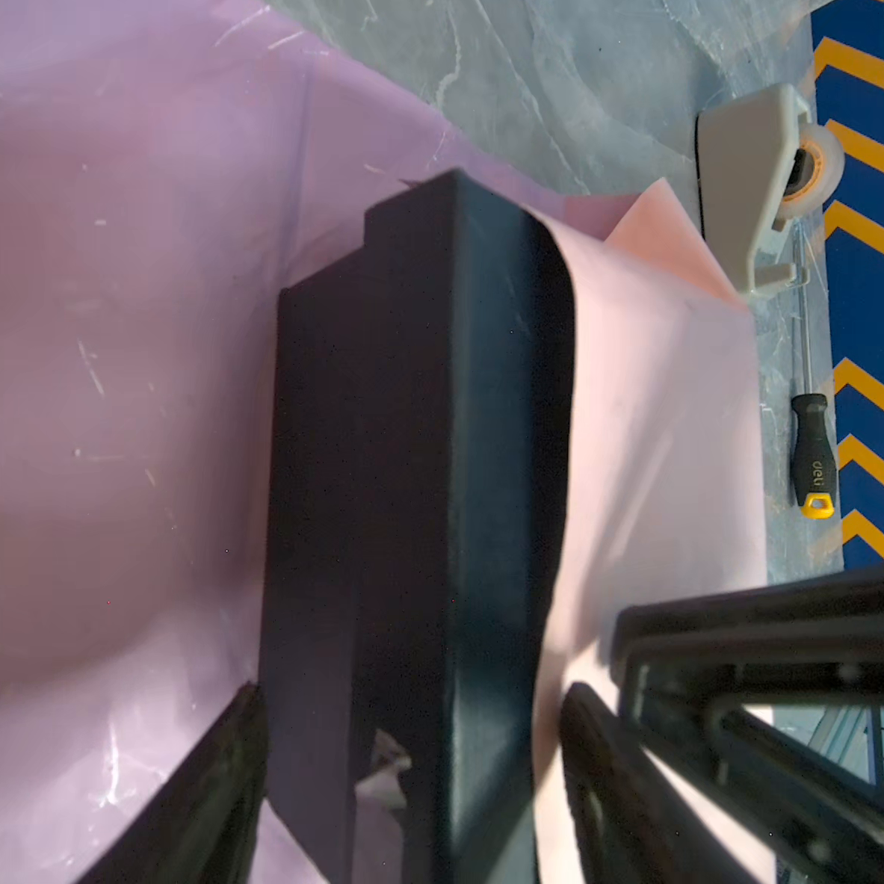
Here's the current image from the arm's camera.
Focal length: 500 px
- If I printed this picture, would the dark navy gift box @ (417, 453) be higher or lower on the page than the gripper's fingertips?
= higher
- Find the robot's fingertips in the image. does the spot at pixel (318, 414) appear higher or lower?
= higher
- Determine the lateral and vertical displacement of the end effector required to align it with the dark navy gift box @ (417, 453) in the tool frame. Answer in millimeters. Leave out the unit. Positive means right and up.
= (1, 46)
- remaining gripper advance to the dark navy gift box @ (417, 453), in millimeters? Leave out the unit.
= 12
